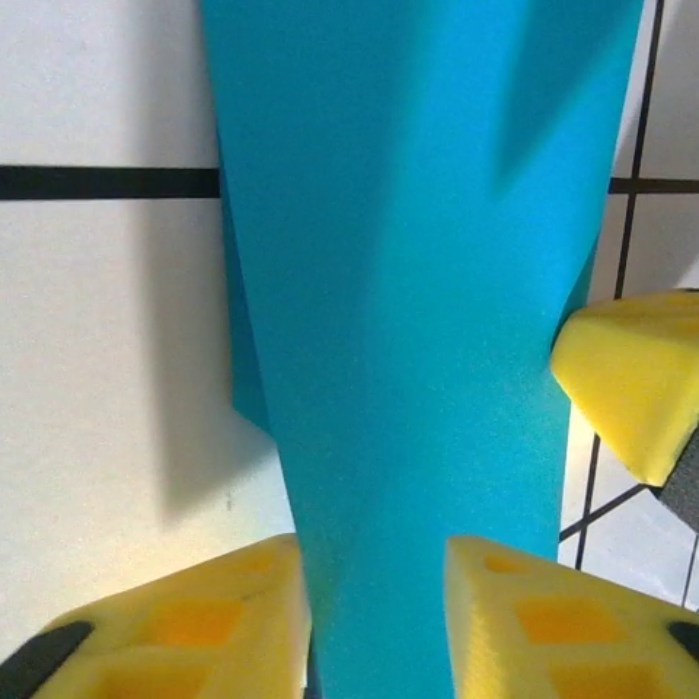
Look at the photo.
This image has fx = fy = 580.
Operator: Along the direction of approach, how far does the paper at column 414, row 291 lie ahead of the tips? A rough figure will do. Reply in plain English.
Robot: For the fingertips to be even with the paper at column 414, row 291, the arm must advance 3cm.
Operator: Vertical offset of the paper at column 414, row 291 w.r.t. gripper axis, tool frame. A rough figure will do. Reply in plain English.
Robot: To bring the jaws onto the paper at column 414, row 291 vertically in the wrist view, the gripper should travel 3cm up.
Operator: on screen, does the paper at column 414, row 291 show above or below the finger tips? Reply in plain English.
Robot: In the photo, the paper at column 414, row 291 is above the finger tips.
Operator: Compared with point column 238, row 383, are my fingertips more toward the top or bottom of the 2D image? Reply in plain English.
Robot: The fingertips are nearer the bottom of the 2D image than point column 238, row 383.
